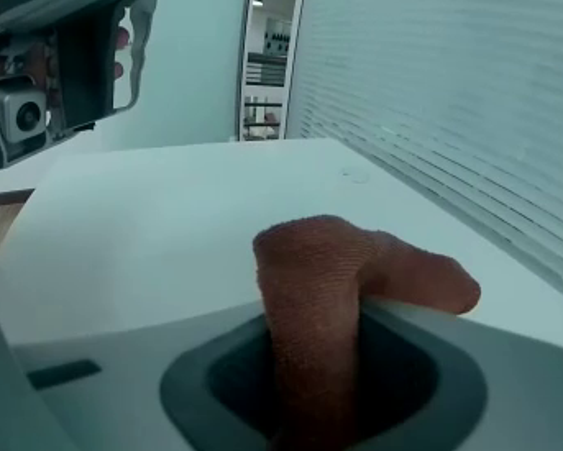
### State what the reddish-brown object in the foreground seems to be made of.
Knitted or woven fabric

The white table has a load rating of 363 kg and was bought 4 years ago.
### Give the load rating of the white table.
363 kg

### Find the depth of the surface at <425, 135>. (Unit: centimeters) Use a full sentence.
The surface at <425, 135> is at a depth of 35.7cm.

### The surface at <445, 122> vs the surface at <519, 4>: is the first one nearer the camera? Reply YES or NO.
NO

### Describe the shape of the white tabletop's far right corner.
It is an angular corner where two straight edges meet.

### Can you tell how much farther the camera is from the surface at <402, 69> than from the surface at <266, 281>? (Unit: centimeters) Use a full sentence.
The offset in depth of the surface at <402, 69> relative to the surface at <266, 281> is 27.2cm.

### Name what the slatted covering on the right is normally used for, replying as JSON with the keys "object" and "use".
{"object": "window blinds", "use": "blocking or controlling light and giving privacy"}

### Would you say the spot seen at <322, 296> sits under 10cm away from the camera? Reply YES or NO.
YES

